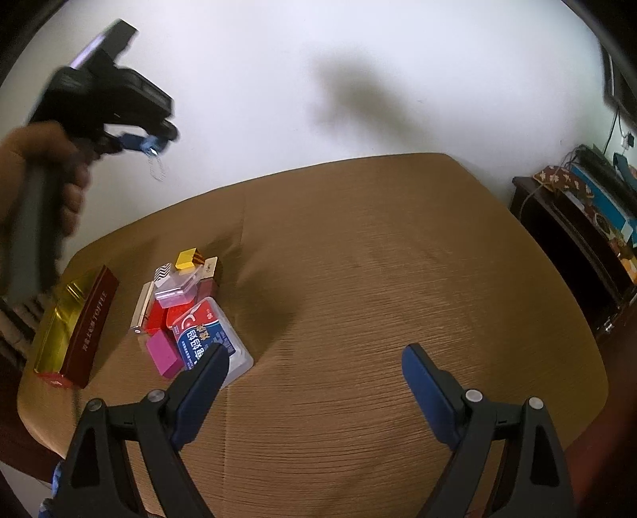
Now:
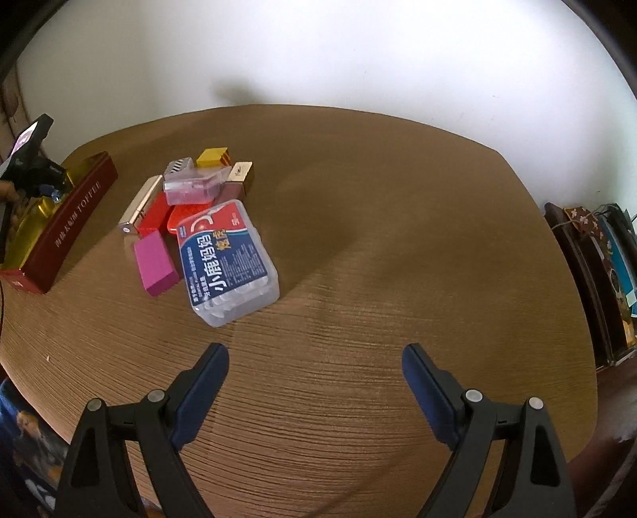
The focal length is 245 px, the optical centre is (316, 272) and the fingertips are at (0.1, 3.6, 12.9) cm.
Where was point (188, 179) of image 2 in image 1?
[172, 285]
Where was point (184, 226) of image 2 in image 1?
[176, 325]
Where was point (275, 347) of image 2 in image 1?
[257, 400]
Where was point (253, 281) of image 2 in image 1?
[231, 355]
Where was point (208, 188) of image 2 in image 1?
[187, 291]
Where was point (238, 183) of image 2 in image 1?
[210, 279]
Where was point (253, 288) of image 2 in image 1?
[233, 360]
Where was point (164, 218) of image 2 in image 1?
[162, 319]
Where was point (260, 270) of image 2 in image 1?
[231, 349]
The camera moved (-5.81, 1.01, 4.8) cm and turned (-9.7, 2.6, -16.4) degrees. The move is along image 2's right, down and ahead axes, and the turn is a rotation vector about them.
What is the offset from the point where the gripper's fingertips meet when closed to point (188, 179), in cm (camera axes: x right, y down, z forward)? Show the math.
Same point in image 1: (172, 285)
Lens distortion: too large to triangulate
Estimated depth ~ 20.8 cm
Right of the camera ~ -12.8 cm
Down from the camera ~ -9.3 cm
From the fingertips = (right, down, depth) - fingertips = (-12.8, -9.3, 20.8) - (0.1, 3.6, 12.9) = (-12.9, -12.9, 7.9) cm
Would the fingertips close on that exact spot? no
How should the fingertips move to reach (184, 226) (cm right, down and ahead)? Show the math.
Same point in image 1: (176, 325)
Lens distortion: too large to triangulate
Estimated depth ~ 19.2 cm
Right of the camera ~ -11.7 cm
Down from the camera ~ -4.1 cm
From the fingertips = (right, down, depth) - fingertips = (-11.7, -4.1, 19.2) - (0.1, 3.6, 12.9) = (-11.8, -7.7, 6.3) cm
Would the fingertips close on that exact spot? no
